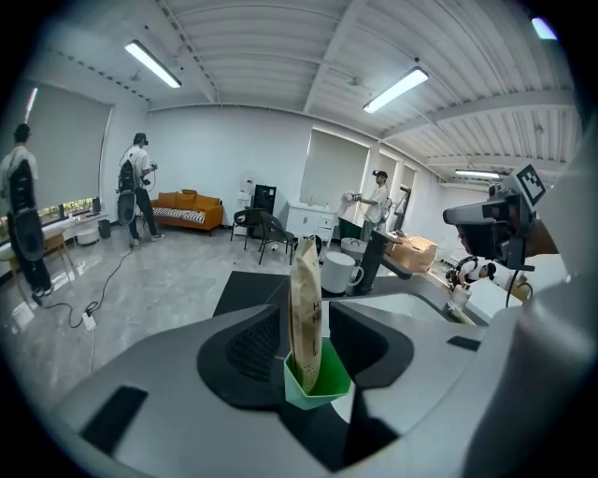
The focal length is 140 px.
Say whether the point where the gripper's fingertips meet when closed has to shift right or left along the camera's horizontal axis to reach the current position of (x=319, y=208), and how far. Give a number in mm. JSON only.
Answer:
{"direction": "right", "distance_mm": 357}

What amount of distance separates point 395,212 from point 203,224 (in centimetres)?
494.0

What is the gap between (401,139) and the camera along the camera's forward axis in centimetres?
257.9

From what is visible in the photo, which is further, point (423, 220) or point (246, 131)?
point (423, 220)

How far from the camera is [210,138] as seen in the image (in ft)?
7.331

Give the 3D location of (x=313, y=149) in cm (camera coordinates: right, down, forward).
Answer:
(28.1, -183.2, 277.1)

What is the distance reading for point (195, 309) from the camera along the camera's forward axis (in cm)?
93.4

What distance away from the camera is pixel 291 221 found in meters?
2.605

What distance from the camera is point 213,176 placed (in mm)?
2491

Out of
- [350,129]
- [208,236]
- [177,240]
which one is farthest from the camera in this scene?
[350,129]

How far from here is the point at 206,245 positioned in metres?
1.983

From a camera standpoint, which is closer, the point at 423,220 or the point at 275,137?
the point at 275,137

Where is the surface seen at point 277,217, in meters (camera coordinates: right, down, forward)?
(-0.485, -0.379, 3.007)

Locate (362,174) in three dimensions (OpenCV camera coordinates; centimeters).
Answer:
(151.0, -148.6, 314.9)

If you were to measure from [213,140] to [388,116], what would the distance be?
11.276 ft

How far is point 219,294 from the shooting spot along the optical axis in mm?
1171

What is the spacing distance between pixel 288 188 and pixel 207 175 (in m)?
1.700

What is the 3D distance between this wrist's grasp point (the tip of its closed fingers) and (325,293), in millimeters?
266

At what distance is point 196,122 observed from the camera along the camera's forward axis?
2.044m

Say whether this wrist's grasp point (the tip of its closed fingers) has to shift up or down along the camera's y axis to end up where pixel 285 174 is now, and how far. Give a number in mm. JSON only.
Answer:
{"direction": "up", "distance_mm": 1307}

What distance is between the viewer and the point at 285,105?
2.154m

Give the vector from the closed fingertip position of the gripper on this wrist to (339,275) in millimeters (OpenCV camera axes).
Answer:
(89, 50, 226)

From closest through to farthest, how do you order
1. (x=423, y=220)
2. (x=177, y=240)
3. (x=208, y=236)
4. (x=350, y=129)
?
(x=177, y=240) < (x=208, y=236) < (x=350, y=129) < (x=423, y=220)

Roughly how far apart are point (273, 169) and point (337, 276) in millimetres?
2841

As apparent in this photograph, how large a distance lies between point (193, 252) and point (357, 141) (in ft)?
12.812

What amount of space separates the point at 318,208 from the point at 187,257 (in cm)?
230.5

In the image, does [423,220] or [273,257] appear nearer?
[273,257]
